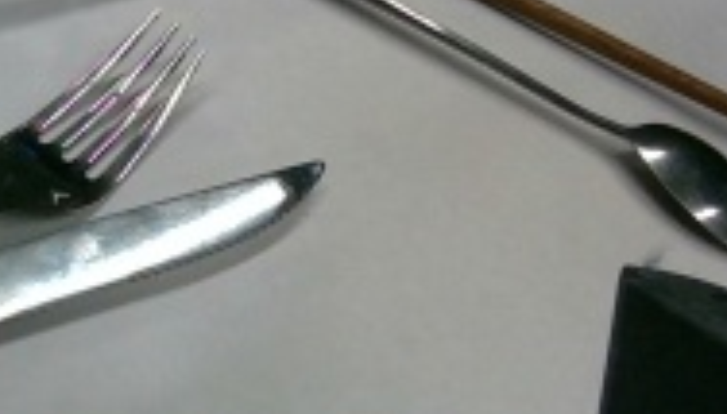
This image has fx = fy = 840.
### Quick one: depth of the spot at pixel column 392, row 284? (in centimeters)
19.0

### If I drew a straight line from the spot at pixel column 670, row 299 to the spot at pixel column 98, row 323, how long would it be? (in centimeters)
10.2

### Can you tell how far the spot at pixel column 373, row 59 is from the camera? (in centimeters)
23.6

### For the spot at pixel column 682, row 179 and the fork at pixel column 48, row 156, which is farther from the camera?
spot at pixel column 682, row 179

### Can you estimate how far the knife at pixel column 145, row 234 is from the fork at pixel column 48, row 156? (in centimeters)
2.6

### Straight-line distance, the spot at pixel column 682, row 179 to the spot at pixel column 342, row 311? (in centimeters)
12.2

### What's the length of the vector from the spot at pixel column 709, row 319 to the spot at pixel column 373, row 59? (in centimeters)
16.0

